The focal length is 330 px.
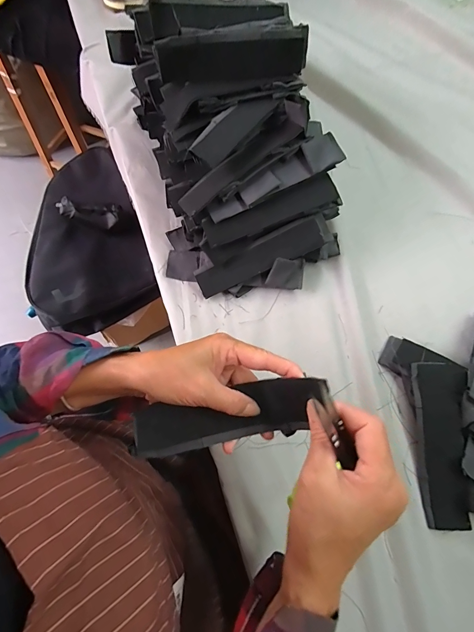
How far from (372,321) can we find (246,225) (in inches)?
8.88

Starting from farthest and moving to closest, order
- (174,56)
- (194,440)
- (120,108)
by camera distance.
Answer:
(120,108) > (174,56) > (194,440)

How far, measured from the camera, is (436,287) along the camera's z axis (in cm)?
50.1

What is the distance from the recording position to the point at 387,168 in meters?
0.58

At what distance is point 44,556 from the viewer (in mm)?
170

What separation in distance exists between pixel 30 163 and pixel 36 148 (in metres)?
0.07

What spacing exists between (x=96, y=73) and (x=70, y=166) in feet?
1.05

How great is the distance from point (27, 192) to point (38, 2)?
0.71 m

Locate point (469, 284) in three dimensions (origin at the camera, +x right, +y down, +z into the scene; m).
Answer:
(0.352, -0.048, 0.497)

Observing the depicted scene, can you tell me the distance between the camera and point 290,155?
0.43 m

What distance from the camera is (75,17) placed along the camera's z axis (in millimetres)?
736

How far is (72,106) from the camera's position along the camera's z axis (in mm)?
1232

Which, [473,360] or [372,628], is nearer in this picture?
[372,628]

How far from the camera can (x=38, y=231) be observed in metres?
0.89

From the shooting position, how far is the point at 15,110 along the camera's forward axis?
1245 millimetres

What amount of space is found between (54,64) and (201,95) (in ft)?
2.95

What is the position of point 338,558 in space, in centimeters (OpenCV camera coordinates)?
(6.5, 15.6, 21.4)

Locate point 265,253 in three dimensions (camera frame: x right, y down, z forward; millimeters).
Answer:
(40, -88, 457)

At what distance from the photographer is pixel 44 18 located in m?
0.87

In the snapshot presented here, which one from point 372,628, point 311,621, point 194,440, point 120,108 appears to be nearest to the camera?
point 311,621

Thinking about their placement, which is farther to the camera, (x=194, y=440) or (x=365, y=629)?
(x=365, y=629)

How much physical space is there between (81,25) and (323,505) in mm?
1025

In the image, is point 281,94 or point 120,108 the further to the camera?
point 120,108
